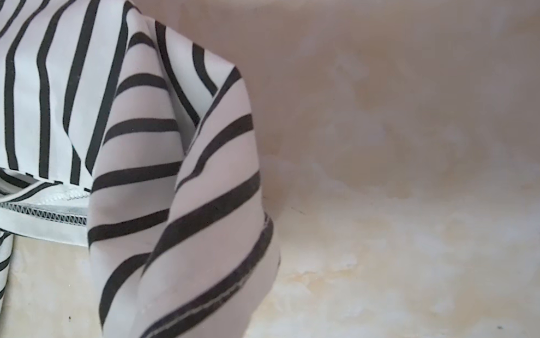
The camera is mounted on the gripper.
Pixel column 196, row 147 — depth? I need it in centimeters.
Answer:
11.9 centimeters.
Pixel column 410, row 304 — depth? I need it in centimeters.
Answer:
17.8 centimeters.
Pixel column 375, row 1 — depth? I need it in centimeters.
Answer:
18.5 centimeters.
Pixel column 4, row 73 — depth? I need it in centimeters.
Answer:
17.5 centimeters.
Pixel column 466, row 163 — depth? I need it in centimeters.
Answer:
17.7 centimeters.
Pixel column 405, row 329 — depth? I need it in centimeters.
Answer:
17.8 centimeters.
